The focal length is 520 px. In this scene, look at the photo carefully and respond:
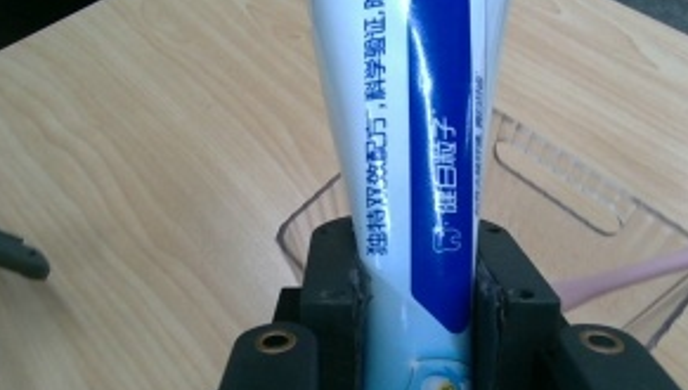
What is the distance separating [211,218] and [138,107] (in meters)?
0.12

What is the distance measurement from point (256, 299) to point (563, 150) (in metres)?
0.21

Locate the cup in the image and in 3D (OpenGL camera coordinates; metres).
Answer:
(582, 199), at (0.142, -0.003, -0.300)

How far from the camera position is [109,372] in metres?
0.26

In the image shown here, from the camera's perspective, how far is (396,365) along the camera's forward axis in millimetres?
81

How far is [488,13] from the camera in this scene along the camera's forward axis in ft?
0.26

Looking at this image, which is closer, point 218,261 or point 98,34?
point 218,261

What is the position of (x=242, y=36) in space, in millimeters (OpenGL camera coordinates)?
(-79, 124, -415)

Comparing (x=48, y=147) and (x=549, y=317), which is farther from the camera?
(x=48, y=147)

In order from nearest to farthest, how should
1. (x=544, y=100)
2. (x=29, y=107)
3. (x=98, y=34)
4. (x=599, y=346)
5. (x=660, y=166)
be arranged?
(x=599, y=346), (x=660, y=166), (x=544, y=100), (x=29, y=107), (x=98, y=34)

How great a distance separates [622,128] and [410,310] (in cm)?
30.5

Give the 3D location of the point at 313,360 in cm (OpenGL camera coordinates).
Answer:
(-0.4, -2.2, -6.7)

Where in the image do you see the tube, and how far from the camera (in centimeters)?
(417, 133), 8.0 centimeters

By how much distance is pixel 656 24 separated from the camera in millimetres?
384

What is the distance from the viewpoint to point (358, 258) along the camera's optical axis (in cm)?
8.8

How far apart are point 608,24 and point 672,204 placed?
0.540ft

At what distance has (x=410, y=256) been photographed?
0.08 meters

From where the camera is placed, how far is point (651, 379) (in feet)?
0.20

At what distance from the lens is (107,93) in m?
0.39
